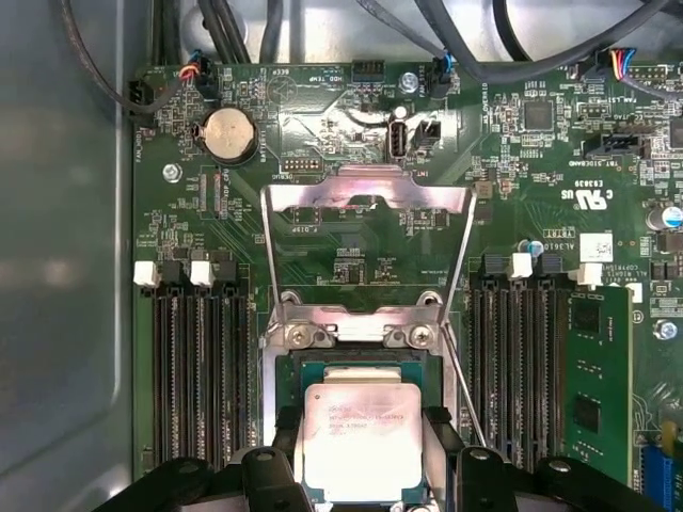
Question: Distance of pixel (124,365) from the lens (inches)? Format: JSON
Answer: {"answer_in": 6.4}

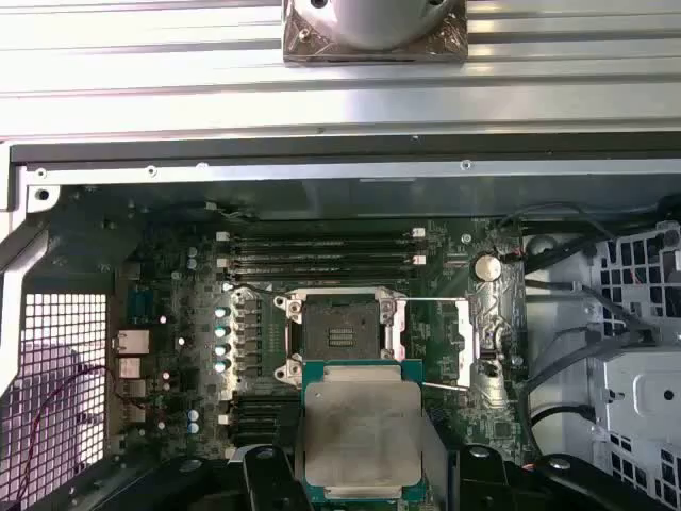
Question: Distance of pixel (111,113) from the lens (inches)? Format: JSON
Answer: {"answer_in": 14.5}

